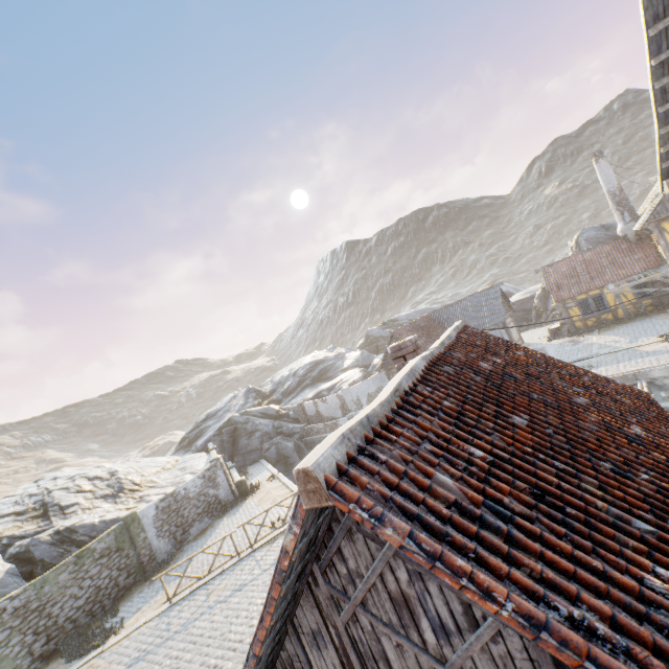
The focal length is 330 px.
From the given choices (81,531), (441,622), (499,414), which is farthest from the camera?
(81,531)

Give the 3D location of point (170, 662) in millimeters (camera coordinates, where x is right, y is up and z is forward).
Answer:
(-5028, -10072, 10281)

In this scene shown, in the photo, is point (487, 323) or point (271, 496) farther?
point (487, 323)

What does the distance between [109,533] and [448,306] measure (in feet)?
101

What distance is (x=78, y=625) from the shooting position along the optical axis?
47.4 ft

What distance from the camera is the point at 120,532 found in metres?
16.8

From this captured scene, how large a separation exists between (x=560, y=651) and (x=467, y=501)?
1.00 m

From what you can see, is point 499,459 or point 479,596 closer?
point 479,596

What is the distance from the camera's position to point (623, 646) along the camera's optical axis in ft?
6.43

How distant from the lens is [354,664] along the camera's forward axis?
3592 millimetres

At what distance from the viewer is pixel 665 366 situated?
14.9 m

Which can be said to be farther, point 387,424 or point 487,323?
point 487,323

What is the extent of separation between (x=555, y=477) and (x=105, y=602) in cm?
2063

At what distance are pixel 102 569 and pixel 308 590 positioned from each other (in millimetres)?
18046

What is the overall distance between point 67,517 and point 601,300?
39.2 meters

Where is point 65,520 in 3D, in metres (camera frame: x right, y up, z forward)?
(-16.43, -11.33, 20.42)

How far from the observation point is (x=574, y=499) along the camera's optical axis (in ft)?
10.3

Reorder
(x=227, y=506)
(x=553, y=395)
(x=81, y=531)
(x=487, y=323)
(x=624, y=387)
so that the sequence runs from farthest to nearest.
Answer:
1. (x=487, y=323)
2. (x=227, y=506)
3. (x=81, y=531)
4. (x=624, y=387)
5. (x=553, y=395)

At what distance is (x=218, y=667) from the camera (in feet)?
30.4

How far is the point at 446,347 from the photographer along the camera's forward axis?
6.73 meters

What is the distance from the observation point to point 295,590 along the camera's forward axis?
3.54 meters

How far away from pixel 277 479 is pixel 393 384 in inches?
850

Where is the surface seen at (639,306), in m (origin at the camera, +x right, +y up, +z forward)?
(21.68, 1.97, 23.80)
